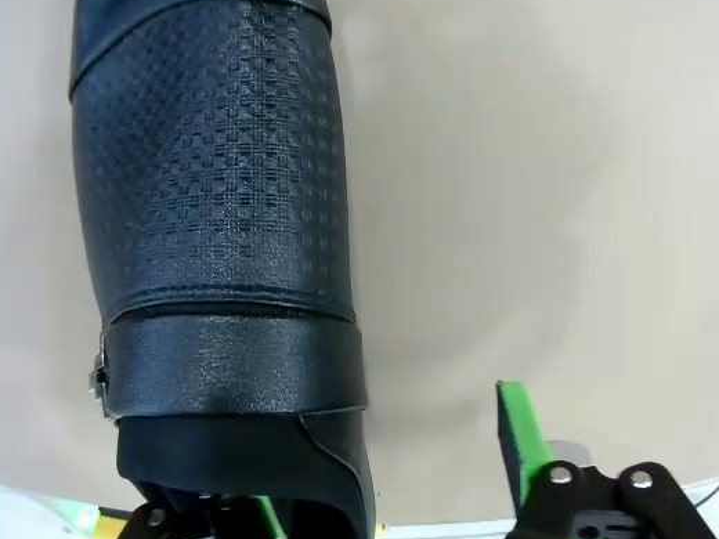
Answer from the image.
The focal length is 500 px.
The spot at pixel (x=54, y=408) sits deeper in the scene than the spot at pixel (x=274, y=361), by 11 cm.
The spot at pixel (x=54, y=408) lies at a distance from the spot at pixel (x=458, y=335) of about 20 cm.
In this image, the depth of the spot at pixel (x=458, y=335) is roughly 20 cm.
